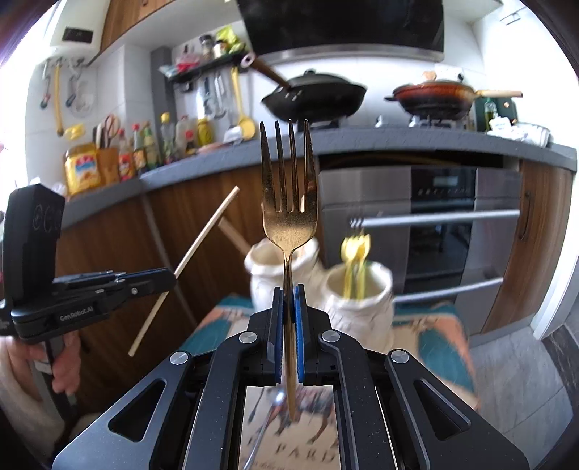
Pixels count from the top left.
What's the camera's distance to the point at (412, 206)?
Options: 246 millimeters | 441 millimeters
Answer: 441 millimeters
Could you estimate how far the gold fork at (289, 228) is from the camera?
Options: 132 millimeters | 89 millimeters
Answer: 132 millimeters
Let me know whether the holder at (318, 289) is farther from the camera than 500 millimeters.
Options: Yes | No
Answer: No
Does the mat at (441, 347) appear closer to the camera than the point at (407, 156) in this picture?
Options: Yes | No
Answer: Yes
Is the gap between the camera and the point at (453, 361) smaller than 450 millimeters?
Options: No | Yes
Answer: Yes
